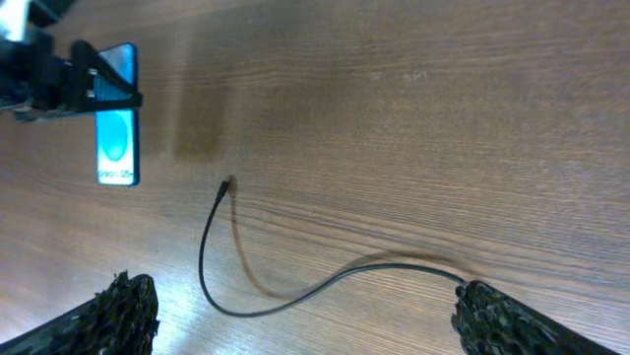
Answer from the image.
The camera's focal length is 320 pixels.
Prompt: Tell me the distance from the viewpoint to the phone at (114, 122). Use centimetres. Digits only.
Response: 36.2

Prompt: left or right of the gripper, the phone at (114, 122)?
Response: left

